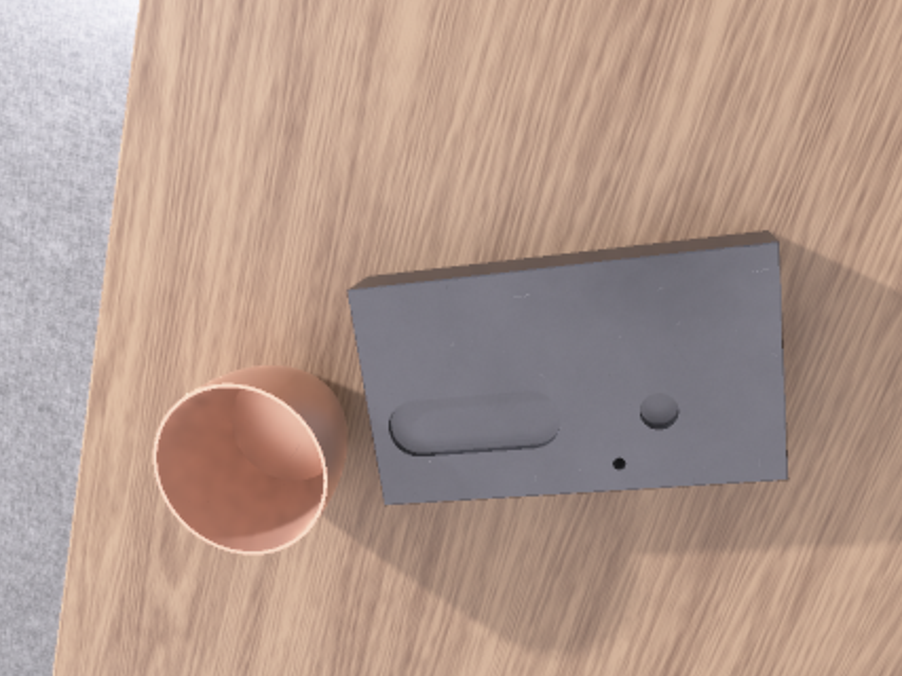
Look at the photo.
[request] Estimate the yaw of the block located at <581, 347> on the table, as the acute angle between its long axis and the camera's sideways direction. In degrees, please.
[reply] 8
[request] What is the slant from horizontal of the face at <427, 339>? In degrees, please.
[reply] 0
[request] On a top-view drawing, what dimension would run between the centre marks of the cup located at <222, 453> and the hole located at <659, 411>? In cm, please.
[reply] 14
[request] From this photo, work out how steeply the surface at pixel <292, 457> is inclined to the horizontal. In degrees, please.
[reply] 0
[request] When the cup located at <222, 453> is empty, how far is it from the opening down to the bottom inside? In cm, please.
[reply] 5
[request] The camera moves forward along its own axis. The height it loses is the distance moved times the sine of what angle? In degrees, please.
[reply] 73
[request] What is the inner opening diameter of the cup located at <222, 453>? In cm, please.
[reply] 6
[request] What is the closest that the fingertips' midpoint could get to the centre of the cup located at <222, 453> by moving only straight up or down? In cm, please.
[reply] 13
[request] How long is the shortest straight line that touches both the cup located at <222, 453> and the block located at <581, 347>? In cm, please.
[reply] 1
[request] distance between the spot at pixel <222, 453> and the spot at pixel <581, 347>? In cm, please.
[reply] 15
